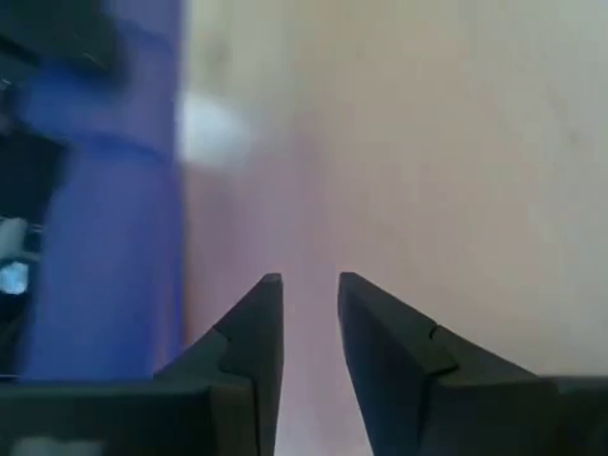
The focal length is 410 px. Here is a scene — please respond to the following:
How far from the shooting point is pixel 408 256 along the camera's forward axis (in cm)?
16.0

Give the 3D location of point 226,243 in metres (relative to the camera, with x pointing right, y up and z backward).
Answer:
(-0.042, -0.009, -0.221)

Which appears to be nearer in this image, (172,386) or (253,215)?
(172,386)

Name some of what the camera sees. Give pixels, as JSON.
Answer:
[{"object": "blurred purple wall", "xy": [104, 190]}]

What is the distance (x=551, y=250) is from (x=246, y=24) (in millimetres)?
211

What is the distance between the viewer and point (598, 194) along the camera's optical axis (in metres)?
0.130

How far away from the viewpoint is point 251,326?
2.94 inches

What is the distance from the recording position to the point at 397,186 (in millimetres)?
168

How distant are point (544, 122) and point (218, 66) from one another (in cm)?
19.3

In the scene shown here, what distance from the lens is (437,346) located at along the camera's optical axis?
7.0 cm

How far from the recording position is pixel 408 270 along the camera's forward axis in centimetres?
15.9

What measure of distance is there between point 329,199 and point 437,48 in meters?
0.074

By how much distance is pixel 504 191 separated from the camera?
0.477 feet

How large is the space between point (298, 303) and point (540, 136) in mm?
111

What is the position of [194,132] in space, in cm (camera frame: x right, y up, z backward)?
(-7.1, 6.2, -26.2)

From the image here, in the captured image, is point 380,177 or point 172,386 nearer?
point 172,386

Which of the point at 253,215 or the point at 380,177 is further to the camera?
the point at 253,215

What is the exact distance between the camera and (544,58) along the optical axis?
0.143m
